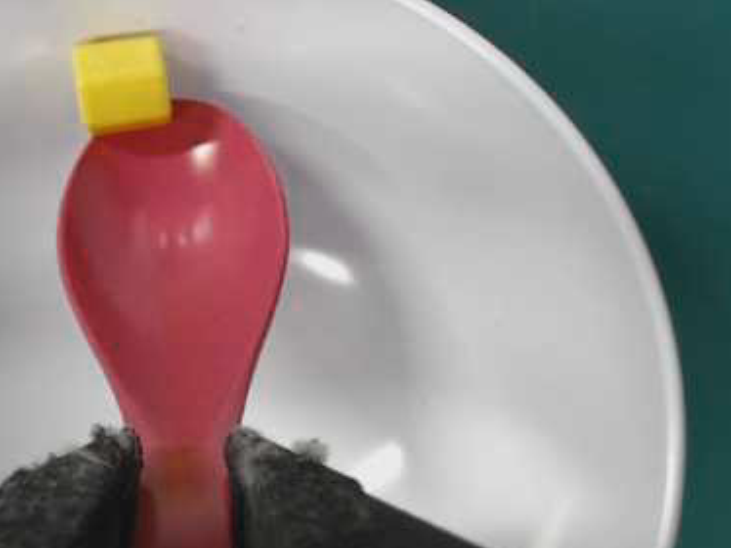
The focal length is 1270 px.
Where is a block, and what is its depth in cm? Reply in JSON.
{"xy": [122, 81], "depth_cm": 21.0}
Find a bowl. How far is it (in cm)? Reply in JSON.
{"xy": [468, 327], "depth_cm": 22.9}
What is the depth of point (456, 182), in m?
0.221
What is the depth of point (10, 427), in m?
0.240
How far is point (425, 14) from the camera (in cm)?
19.9
